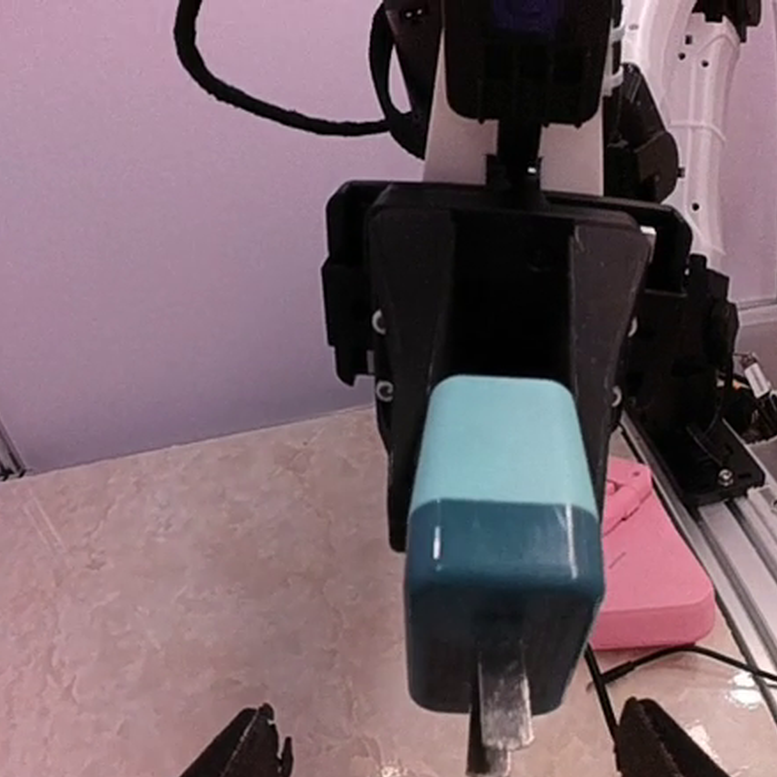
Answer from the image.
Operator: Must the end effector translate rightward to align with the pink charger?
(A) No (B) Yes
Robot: (B)
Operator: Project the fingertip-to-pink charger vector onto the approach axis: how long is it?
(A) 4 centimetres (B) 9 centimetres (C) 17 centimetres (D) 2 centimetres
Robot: (C)
